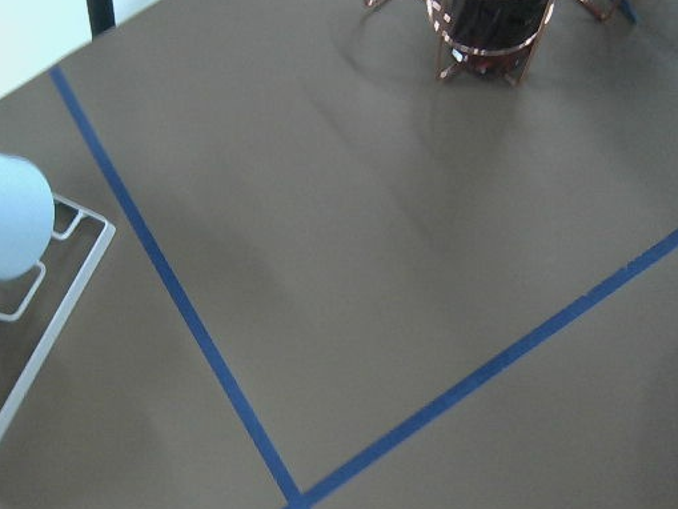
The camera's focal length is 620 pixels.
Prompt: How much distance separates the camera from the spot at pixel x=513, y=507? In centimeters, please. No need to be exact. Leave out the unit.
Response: 39

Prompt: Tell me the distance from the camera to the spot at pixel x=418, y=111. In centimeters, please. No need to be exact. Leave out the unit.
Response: 48

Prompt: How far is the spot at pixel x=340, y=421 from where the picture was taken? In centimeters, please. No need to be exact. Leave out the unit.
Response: 42

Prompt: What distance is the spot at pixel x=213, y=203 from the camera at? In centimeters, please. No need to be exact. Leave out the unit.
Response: 48

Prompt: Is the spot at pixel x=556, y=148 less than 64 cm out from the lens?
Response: yep

